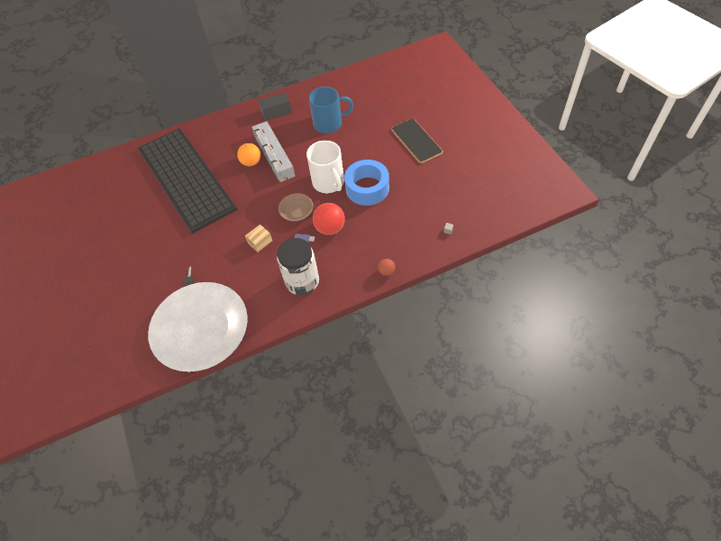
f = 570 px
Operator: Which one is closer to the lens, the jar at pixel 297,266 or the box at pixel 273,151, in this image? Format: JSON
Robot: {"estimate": "jar"}
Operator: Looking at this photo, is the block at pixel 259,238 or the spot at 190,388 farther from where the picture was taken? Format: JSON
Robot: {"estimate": "spot at 190,388"}
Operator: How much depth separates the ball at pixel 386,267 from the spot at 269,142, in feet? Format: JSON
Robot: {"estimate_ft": 0.8}
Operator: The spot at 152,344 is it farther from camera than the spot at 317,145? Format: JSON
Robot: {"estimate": false}
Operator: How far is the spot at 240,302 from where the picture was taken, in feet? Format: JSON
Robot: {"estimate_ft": 4.2}
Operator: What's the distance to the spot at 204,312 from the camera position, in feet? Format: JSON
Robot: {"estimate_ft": 4.3}
